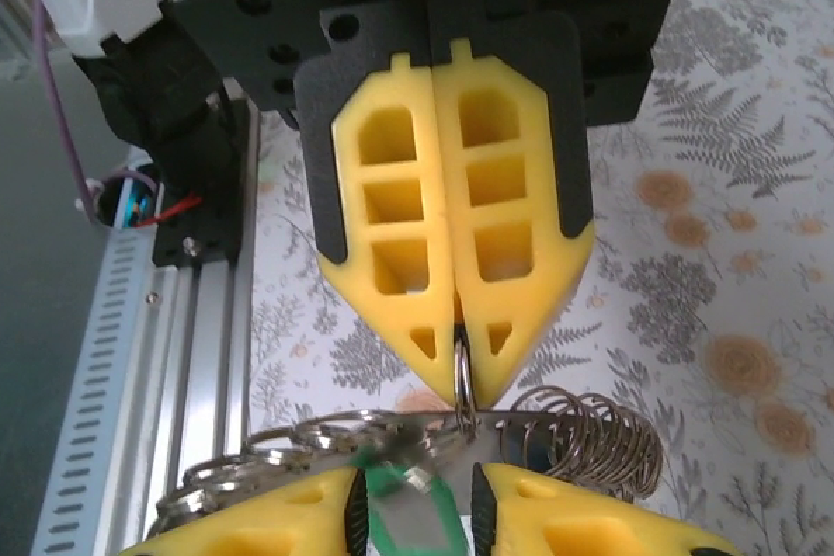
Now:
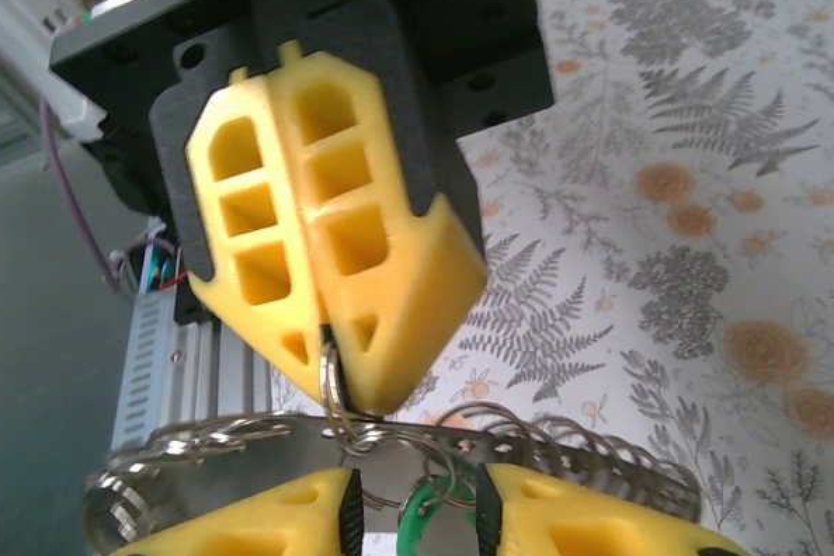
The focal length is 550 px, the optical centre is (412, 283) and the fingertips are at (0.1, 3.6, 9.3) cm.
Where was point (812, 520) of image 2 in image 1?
[767, 526]
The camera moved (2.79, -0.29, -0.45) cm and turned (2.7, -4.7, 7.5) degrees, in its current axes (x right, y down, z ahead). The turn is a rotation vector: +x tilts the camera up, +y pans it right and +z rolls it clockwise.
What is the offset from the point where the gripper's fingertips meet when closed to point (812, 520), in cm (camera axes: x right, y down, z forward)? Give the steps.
Same point in image 1: (767, 526)
Lens distortion: small
Without the rotation = (767, 526) rotated by (-2.7, 4.7, -7.5) degrees = (877, 518)
Disparity in x = 877 - 812 = 65 px
Pixels from centre = 877 - 412 = 465 px
Depth = (focal length * move right - pixels from centre * move ahead) / disparity = (550 * 2.79 - 465 * (-0.45)) / 65 = (1534.5 - (-209.25)) / 65 = 1743.75 / 65 = 26.8 cm
Right of the camera ≈ 19.8 cm
Down from the camera ≈ 11.7 cm
Offset = (right, down, depth) - fingertips = (19.8, 11.7, 26.8) - (0.1, 3.6, 9.3) = (19.7, 8.1, 17.5) cm
Between the fingers? no
